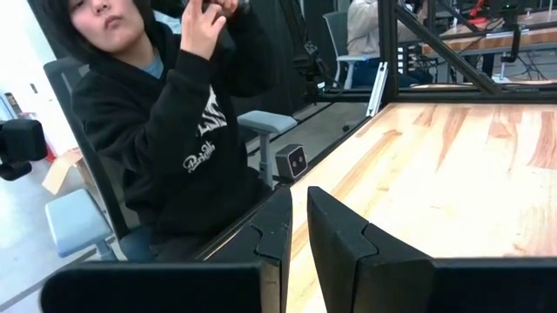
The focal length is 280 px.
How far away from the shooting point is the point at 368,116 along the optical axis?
2.280 ft

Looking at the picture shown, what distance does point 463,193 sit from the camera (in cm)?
36.5

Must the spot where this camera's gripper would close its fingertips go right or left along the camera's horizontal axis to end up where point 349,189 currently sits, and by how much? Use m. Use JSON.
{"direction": "right", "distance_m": 0.099}

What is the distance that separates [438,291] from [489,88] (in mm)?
762

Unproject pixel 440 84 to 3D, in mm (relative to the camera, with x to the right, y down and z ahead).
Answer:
(449, -193, 767)

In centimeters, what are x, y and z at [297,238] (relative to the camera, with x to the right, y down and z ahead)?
(2.6, 10.5, 35.4)

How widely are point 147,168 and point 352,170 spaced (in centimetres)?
37.4

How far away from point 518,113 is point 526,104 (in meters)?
0.055

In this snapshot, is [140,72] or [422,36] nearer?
[140,72]

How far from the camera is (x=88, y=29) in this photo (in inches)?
20.11

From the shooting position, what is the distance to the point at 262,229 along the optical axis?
7.0cm

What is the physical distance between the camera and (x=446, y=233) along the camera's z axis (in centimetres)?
31.1

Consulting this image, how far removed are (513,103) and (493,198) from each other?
1.245 ft

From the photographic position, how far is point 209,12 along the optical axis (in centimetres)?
47.2

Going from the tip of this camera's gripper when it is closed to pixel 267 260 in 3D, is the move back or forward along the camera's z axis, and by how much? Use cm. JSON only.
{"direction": "back", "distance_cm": 5.3}

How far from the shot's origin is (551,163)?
15.11 inches

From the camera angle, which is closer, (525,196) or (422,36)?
(525,196)

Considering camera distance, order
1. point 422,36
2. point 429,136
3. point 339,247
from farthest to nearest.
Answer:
point 422,36
point 429,136
point 339,247

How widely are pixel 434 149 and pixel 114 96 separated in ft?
1.969

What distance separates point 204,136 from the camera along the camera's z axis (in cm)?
58.5

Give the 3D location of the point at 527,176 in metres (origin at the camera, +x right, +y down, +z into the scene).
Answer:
(0.332, 0.029, 0.369)

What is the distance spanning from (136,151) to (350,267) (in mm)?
540

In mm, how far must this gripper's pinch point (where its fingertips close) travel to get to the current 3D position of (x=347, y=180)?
360

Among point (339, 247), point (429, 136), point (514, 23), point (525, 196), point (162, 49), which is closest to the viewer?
point (339, 247)

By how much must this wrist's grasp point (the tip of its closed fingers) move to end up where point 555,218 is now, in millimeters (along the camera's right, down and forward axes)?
(287, 49, 190)

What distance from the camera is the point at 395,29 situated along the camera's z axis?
690mm

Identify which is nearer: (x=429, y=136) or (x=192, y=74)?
(x=192, y=74)
